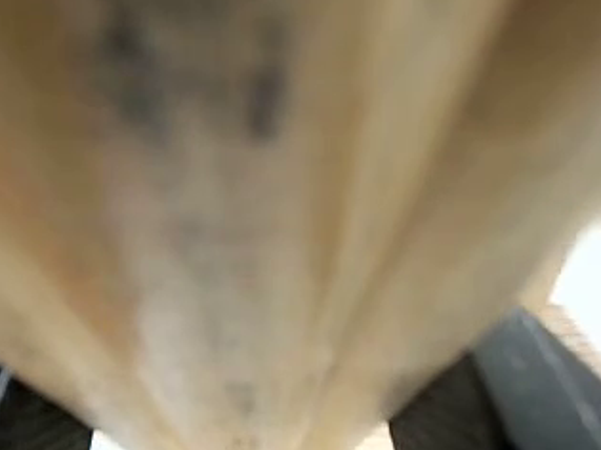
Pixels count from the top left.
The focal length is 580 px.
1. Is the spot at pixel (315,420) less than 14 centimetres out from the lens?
Yep.
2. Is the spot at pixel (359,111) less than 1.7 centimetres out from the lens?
Nope.
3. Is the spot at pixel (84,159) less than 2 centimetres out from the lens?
Nope.
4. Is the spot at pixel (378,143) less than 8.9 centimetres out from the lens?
Yep.
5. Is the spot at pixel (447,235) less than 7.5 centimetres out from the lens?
Yep.
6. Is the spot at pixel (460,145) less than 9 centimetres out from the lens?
Yep.
